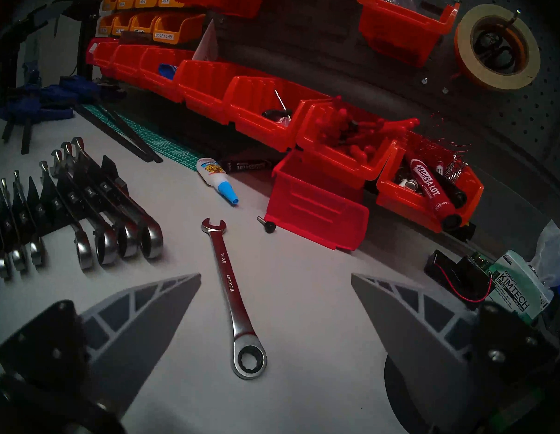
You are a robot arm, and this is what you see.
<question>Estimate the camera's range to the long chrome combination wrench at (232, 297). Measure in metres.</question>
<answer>0.197 metres or so.</answer>
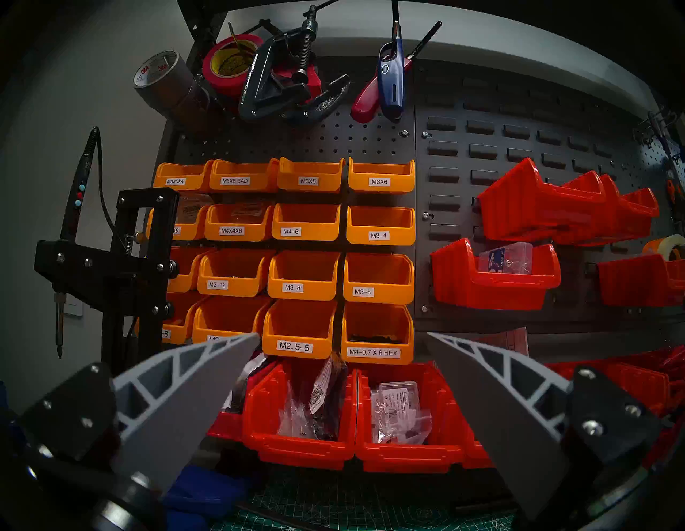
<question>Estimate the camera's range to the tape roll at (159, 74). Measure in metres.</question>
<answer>0.339 metres or so.</answer>
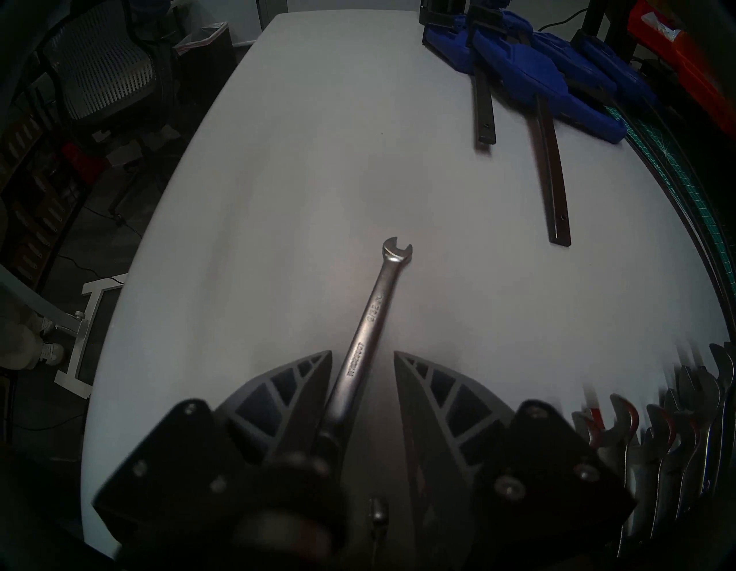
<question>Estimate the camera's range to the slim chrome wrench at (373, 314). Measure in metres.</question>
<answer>0.124 metres or so.</answer>
